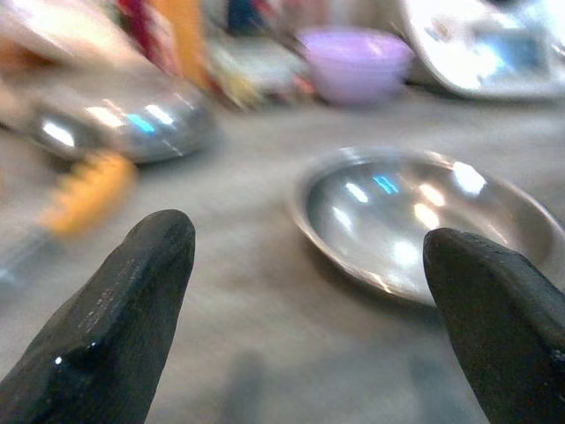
From the camera, how far is point [314, 207] in mm? Format: JSON -> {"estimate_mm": 226}
In terms of distance to the camera, which is greater: point [148, 167] or point [435, 238]? Format: JSON -> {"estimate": "point [148, 167]"}
From this vantage point, how far off is point [76, 265] in mm? Format: JSON -> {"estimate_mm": 204}
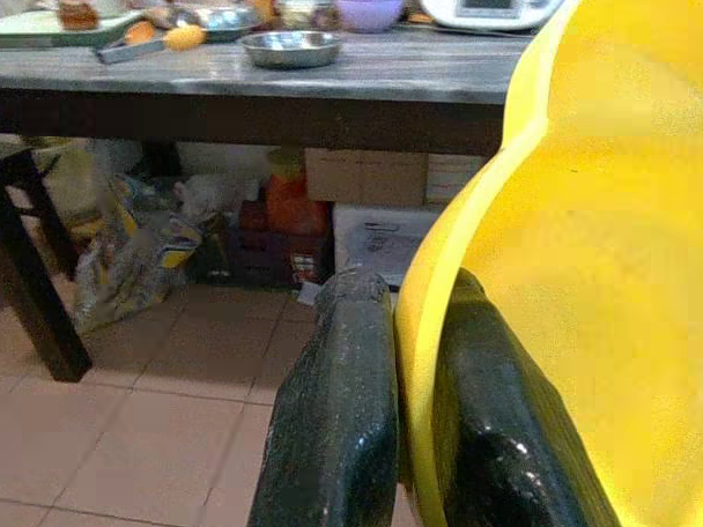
From the camera, how far is point [417, 393] in mm? Format: JSON -> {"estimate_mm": 64}
In terms of distance to the camera, which is greater: point [661, 229] or point [431, 24]? Format: JSON -> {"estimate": "point [431, 24]"}
From this vantage point, how far off is point [609, 405] in mm? Format: JSON -> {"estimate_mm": 133}
